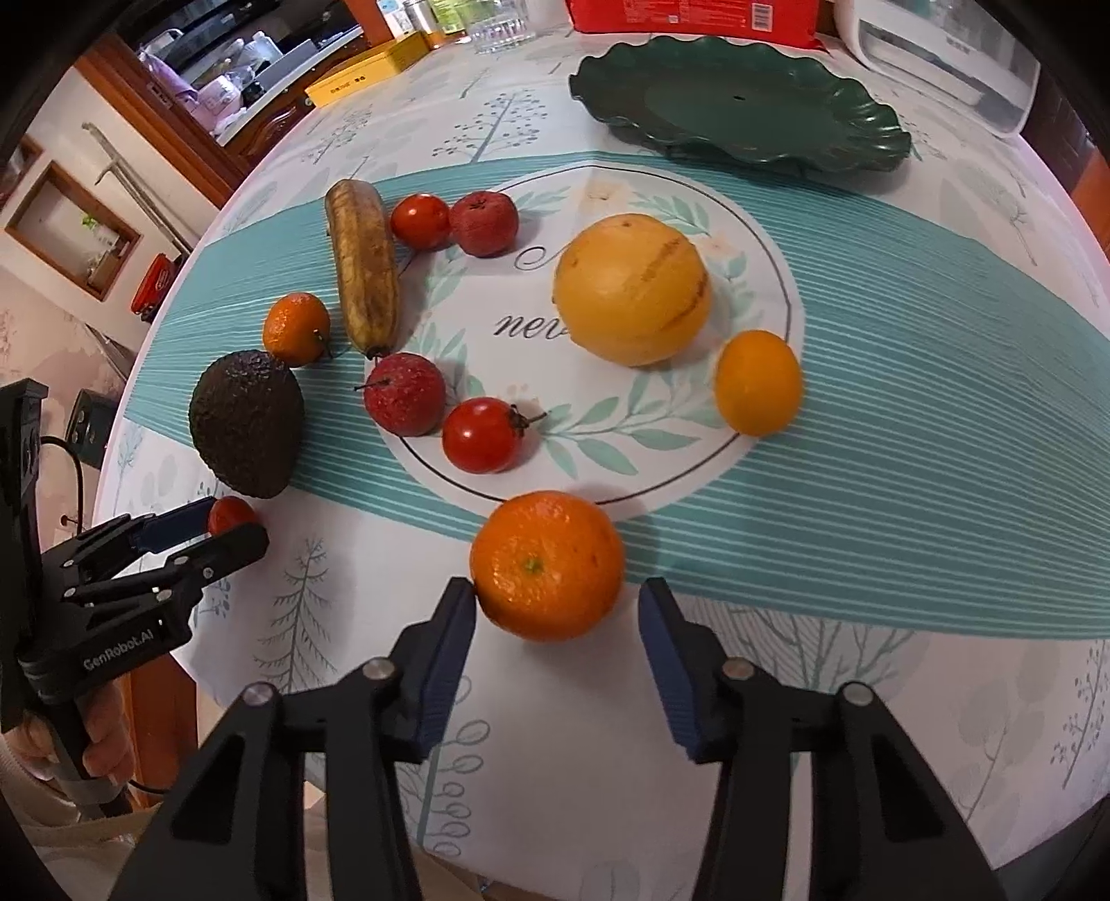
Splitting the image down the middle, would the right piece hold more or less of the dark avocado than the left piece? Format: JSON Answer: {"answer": "less"}
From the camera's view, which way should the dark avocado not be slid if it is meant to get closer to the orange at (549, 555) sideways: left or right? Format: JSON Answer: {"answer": "left"}
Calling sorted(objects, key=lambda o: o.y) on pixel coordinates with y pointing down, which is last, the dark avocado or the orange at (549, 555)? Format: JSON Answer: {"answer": "the orange"}
